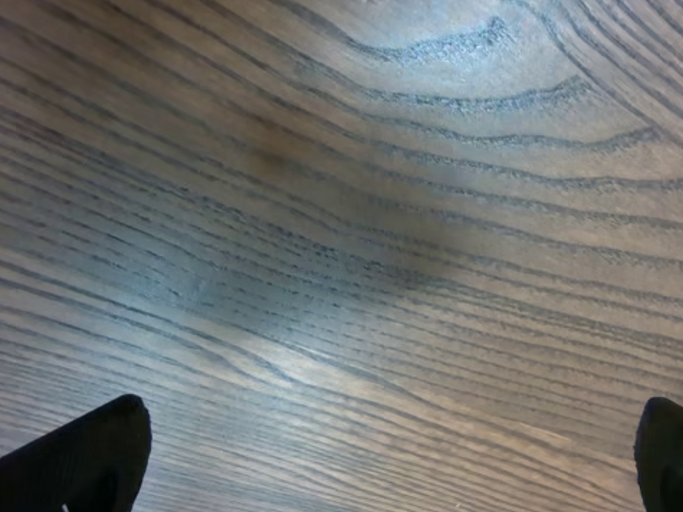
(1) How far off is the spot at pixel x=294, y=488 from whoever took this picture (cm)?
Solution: 19.9cm
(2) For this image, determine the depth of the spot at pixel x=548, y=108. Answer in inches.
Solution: 5.3in
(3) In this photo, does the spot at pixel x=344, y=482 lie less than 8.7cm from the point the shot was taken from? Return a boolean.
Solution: false
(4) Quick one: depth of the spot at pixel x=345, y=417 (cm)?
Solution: 18.3cm
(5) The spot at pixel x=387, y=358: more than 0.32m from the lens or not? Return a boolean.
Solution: false
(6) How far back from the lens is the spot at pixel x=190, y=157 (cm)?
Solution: 13.6cm
